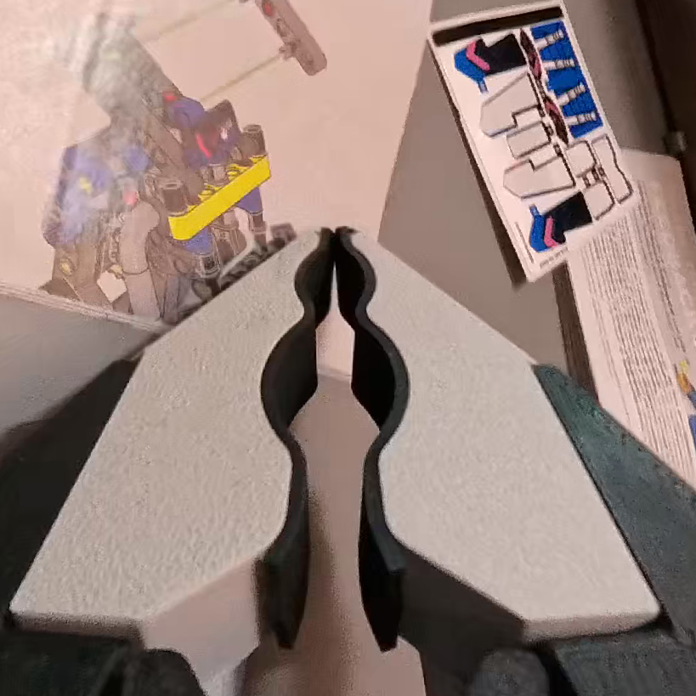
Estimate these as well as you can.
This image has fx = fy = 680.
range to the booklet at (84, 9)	0.113 metres
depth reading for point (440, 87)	0.188 metres
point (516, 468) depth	0.081 metres
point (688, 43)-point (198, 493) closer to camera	Point (198, 493)
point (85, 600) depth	0.067 metres
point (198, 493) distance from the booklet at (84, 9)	0.088 metres
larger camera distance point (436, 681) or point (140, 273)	Point (436, 681)
